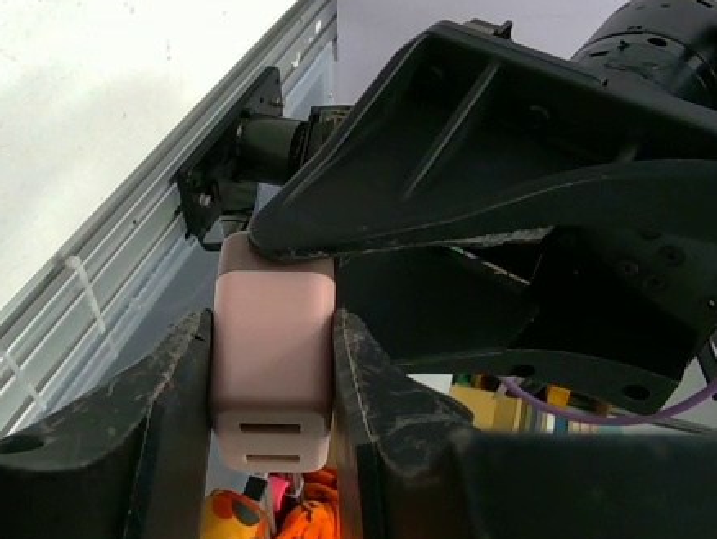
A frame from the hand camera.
In camera coordinates, the surface at <442, 69> has a depth of 173 mm.
The pink plug at <270, 379> sits 130 mm from the camera.
The range from the camera to the surface at <431, 97> is 175 mm.
The estimated depth of the surface at <324, 298> from the camera is 141 mm.
Relative to the camera, the surface at <595, 94> sits at a depth of 155 mm.
The camera is separated from the surface at <287, 82> by 687 mm.
The camera is separated from the surface at <423, 407> by 90 mm.
